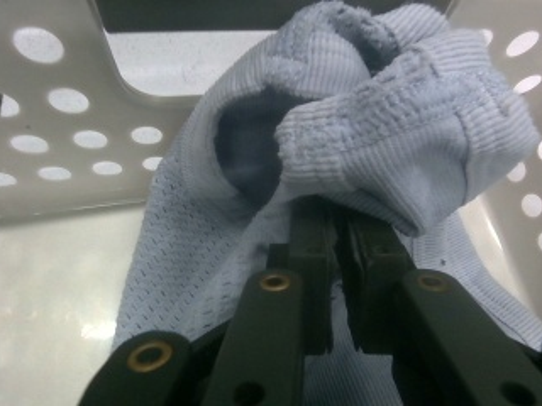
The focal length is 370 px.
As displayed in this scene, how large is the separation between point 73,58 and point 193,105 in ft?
0.086

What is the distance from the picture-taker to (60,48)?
0.257ft

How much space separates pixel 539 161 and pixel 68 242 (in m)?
0.169

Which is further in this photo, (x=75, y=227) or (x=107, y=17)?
(x=75, y=227)

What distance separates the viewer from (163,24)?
7.9cm

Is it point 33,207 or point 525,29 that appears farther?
point 33,207

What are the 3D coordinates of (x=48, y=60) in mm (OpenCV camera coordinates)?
(-47, -30, 80)

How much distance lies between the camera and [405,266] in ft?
0.241

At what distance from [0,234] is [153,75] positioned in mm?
83

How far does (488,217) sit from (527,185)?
0.022 m

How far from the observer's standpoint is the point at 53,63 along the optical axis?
81mm

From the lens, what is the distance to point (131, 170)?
12.0 cm

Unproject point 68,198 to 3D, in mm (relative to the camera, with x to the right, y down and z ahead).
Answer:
(-67, -1, 127)

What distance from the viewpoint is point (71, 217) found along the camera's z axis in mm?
132

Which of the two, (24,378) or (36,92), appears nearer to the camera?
(36,92)

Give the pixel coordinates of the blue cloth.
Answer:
[378,127]

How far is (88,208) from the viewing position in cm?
13.4

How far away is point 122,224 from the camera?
13.4 centimetres
